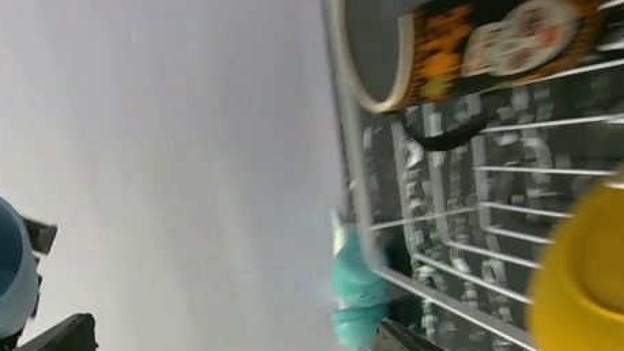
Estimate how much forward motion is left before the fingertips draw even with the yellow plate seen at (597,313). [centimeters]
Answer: 3.6 cm
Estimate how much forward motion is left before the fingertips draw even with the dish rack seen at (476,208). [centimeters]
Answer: 26.1 cm
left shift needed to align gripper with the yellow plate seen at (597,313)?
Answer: No
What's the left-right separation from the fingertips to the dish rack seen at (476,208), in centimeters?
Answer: Right: 22.2 cm
